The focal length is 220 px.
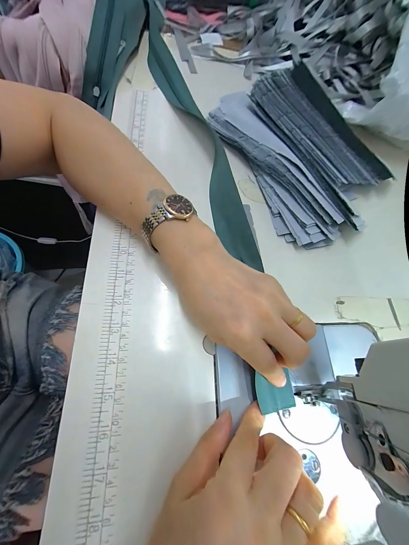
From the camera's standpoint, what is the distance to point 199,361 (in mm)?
202

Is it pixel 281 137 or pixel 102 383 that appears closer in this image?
pixel 102 383

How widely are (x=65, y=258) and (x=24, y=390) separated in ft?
1.955

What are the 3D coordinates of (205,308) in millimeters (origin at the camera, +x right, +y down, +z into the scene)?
(1, 28, 170)

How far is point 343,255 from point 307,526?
25.9cm

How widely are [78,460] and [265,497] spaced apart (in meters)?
0.131

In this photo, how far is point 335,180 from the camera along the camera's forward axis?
300mm

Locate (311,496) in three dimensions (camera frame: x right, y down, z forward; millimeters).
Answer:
(65, 136, 133)

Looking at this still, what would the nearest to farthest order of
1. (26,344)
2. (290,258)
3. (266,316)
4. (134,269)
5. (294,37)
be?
(266,316) → (134,269) → (290,258) → (26,344) → (294,37)

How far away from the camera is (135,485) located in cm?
16.1

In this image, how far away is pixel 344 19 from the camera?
365 millimetres

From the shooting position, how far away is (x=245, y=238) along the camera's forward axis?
0.242m

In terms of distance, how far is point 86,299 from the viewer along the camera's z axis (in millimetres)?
203

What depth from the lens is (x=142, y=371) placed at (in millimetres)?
191

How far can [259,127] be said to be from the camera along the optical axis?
0.292m

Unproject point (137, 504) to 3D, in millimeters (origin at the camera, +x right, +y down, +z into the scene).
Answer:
(-48, 165, 157)

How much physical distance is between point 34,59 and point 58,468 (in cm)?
48.0

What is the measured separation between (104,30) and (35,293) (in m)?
0.415

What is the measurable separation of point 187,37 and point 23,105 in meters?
0.371

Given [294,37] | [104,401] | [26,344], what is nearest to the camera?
[104,401]

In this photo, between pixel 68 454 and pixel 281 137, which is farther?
pixel 281 137

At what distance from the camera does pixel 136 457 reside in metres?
0.167

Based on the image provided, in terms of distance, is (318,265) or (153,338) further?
(318,265)
